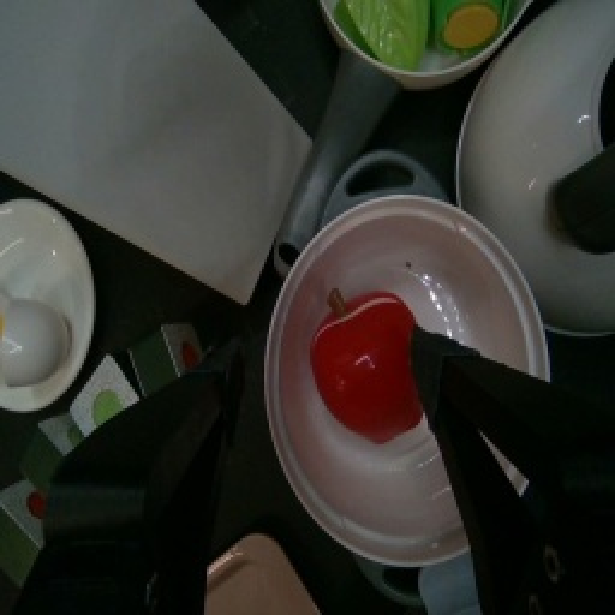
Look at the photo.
Query: depth from camera for the pale pink pot near (491,308)
Report lengths in centimetres. Answer None if you can't see it.
Result: 17.7
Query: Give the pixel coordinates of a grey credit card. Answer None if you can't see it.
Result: None
Query: More than 40 cm between the camera and the grey handle near (337,133)? (yes/no)
Answer None if you can't see it.
Result: No.
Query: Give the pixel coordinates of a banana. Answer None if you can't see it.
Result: None
Query: How far off is the surface at (496,37) from whoever took this picture? Report lengths in centimetres.
Result: 18.7
